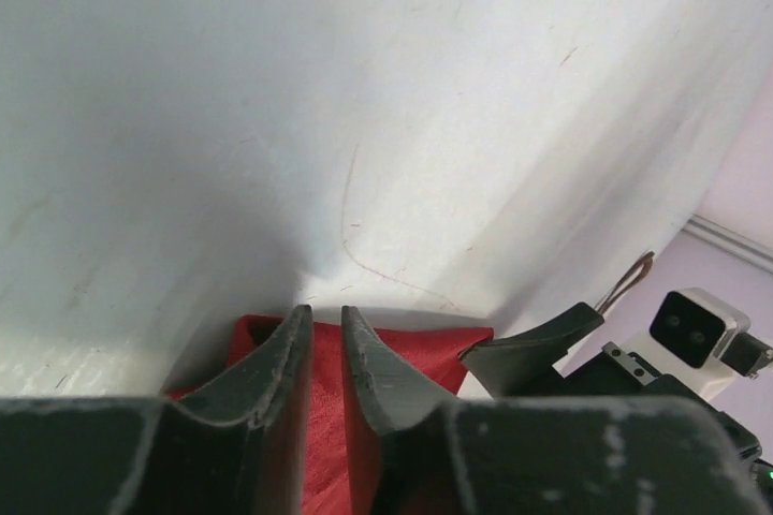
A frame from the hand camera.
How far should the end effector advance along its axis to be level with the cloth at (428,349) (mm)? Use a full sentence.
Projected onto the approach axis, the distance from the fingertips to the cloth at (428,349) comes to 36 millimeters.
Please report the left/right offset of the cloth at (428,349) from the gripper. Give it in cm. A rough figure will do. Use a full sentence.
To be in line with the cloth at (428,349), the fingertips should slide 6 centimeters right.
